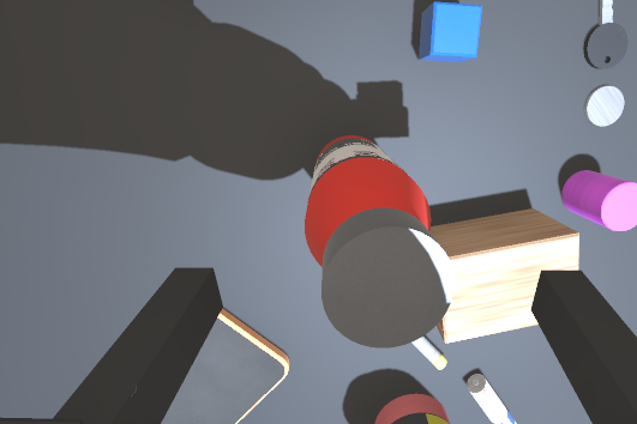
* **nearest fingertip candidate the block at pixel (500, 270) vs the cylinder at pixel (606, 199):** The block.
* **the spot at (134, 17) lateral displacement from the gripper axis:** 12 cm to the left.
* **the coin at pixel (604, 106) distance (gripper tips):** 19 cm.
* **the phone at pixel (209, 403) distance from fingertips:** 19 cm.
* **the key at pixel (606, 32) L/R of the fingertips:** Right.
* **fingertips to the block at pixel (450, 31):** 13 cm.
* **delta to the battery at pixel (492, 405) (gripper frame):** 8 cm to the right, then 17 cm down, then 7 cm forward.
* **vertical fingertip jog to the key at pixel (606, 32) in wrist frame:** 6 cm up.
